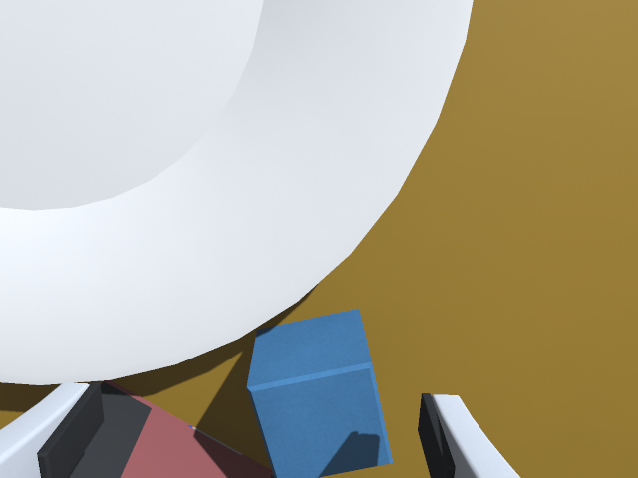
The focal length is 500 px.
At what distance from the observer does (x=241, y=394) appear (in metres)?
0.158

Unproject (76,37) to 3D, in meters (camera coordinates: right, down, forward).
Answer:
(-0.059, -0.049, 0.121)

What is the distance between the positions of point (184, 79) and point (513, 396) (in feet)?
0.451

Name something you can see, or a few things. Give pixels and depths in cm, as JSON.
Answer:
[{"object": "block", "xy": [317, 397], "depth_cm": 12.3}]

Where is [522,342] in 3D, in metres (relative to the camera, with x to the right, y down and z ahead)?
(0.063, 0.032, 0.155)

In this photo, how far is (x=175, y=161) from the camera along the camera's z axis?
0.131m

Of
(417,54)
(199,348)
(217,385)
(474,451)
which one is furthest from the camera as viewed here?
(217,385)

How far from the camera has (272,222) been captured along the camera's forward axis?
0.422 ft

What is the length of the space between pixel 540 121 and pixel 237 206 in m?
0.084

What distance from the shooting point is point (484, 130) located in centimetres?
13.5

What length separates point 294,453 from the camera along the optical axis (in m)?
0.128

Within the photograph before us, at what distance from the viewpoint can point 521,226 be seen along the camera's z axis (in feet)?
0.471

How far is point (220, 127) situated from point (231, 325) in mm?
52

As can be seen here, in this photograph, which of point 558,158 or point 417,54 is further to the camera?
point 558,158

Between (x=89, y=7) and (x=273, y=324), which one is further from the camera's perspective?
(x=273, y=324)

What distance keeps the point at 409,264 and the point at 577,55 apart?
7.0 centimetres

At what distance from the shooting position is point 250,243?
13.0cm

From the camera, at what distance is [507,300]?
0.494 feet
